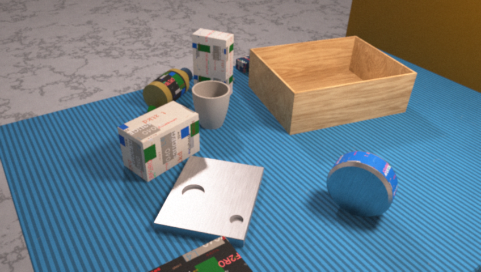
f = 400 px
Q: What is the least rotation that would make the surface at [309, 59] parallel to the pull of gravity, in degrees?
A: 0°
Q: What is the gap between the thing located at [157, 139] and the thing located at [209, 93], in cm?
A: 3.9 centimetres
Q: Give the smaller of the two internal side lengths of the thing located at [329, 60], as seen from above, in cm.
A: 18.3 centimetres
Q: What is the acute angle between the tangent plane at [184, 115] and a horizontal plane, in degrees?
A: 0°
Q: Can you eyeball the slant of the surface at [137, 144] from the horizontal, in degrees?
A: 90°
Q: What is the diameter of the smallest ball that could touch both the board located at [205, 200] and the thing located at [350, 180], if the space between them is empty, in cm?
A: 9.2 centimetres
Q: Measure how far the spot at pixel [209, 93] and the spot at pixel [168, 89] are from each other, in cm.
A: 7.5 centimetres
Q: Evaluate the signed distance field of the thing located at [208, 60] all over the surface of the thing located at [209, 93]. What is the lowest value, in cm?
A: 5.3 centimetres
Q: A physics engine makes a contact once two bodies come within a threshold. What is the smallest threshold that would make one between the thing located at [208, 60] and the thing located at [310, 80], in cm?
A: 4.2 centimetres
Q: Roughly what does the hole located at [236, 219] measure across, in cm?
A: 1.8 centimetres
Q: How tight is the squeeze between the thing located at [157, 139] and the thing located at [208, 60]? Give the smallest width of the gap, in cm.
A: 14.7 centimetres
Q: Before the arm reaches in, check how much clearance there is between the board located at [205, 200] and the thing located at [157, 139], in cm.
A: 1.0 centimetres
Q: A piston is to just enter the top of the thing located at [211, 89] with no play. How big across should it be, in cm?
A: 5.7 centimetres
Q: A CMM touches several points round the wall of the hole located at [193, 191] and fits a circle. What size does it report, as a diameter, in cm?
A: 3.2 centimetres
